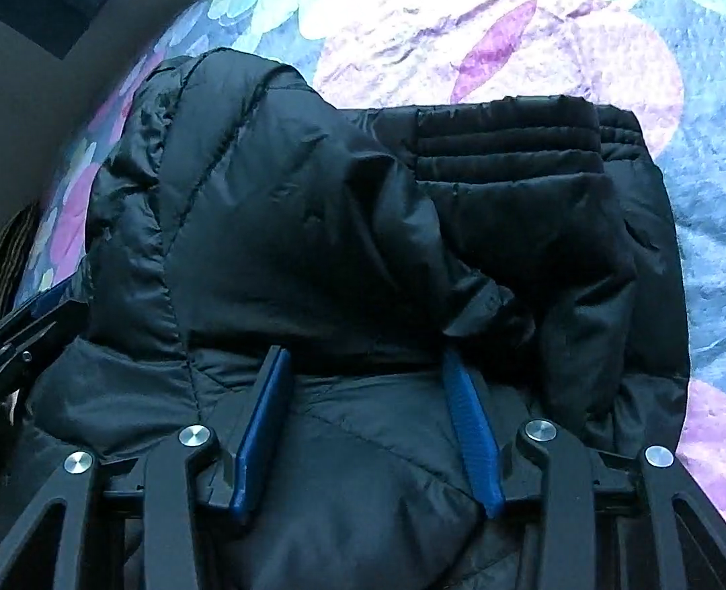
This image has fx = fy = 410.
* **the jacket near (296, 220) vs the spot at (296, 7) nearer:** the jacket near (296, 220)
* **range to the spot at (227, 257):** 5.0 in
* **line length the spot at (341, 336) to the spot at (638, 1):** 7.8 in
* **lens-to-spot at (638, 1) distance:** 4.8 in
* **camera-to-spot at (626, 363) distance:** 3.7 in
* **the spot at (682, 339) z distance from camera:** 3.5 in
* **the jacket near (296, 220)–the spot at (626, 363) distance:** 4.0 in
